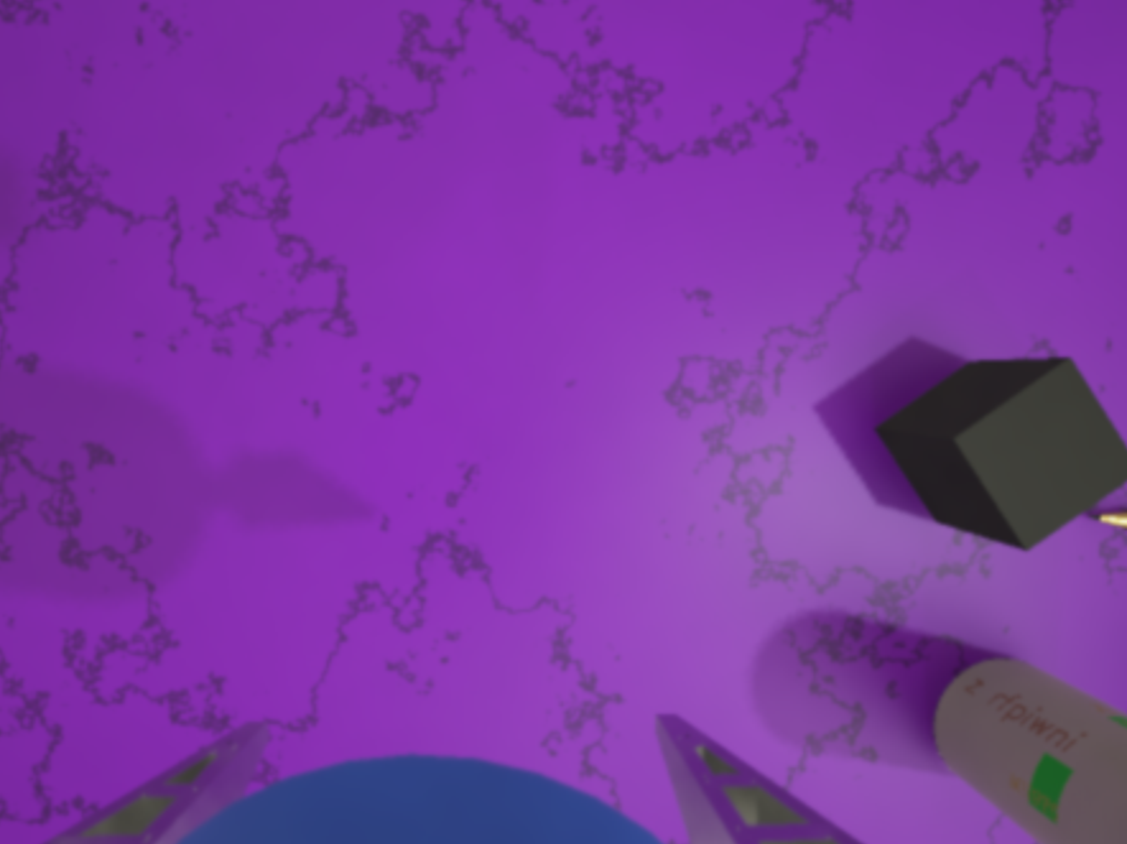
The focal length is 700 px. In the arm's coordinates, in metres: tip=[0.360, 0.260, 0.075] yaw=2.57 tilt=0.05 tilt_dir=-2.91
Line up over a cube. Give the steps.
Cube: at (1008, 450)
Where the gripper would land: (468, 568)
Offset right in the picture ≈ 0.175 m
Offset up in the picture ≈ 0.045 m
Picture right, in the arm's axes = (cos(yaw), sin(yaw)) = (cos(2.57), sin(2.57)) = (-0.841, 0.541)
Picture up, in the arm's axes = (-sin(yaw), cos(yaw)) = (-0.541, -0.841)
Move = offset right × picture right + offset up × picture up = 0.175 × (-0.841, 0.541) + 0.045 × (-0.541, -0.841) = (-0.172, 0.057) m
Target = tip + move = (0.360, 0.260) + (-0.172, 0.057) = (0.188, 0.317) m
Length of the move = √((-0.172)² + 0.057²) = 0.181 m
Already lined up (within 0.02 m)? 0.181 ≥ 0.02, so no
